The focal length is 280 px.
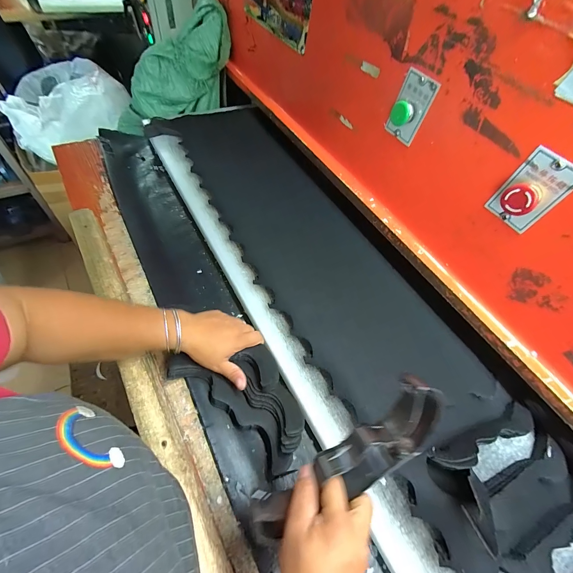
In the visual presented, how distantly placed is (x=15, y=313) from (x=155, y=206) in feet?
1.26

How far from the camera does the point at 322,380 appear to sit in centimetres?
45.0

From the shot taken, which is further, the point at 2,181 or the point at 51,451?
the point at 2,181

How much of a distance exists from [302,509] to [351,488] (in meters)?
0.06

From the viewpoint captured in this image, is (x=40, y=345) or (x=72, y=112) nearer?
(x=40, y=345)

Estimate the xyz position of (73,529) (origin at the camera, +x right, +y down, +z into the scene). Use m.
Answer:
(-0.127, 0.145, 0.165)

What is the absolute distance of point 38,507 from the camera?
162 mm

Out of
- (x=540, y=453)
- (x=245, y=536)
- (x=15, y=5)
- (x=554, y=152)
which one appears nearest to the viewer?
(x=554, y=152)

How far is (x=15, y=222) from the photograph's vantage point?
135.9cm

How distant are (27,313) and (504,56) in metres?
0.62

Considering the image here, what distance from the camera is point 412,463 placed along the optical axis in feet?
1.26

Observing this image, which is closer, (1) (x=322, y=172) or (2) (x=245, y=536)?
(2) (x=245, y=536)

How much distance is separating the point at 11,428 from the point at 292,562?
0.807 ft

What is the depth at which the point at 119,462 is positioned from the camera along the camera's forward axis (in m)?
0.22

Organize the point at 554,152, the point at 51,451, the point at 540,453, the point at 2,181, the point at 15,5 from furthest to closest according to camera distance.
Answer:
the point at 2,181
the point at 15,5
the point at 540,453
the point at 554,152
the point at 51,451

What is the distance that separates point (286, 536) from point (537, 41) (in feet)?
1.82

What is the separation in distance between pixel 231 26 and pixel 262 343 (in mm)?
865

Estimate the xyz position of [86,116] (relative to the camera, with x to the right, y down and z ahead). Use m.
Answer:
(-0.813, -0.691, 1.091)

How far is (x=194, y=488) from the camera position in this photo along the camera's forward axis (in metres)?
0.35

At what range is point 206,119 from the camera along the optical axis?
0.80 metres

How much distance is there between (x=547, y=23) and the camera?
0.907 feet

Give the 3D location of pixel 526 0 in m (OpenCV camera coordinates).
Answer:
(0.246, -0.293, 0.280)

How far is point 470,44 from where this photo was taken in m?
0.33
